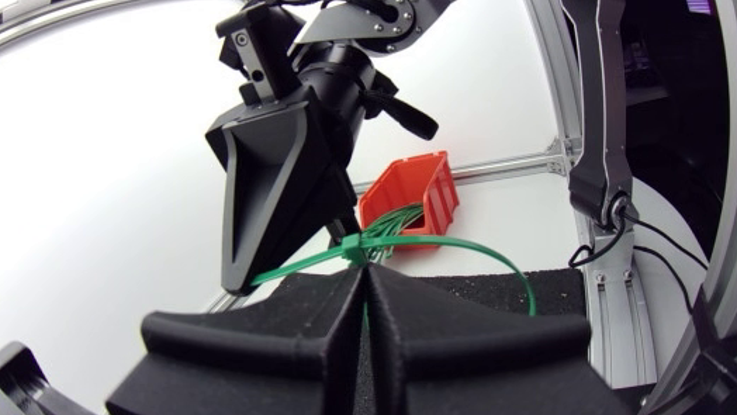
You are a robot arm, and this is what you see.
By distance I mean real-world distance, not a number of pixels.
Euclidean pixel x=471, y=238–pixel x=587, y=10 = 455 millimetres
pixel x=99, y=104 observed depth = 451 millimetres
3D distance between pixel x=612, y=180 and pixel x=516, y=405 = 345 millimetres
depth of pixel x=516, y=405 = 34 millimetres
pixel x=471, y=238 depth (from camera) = 594 millimetres
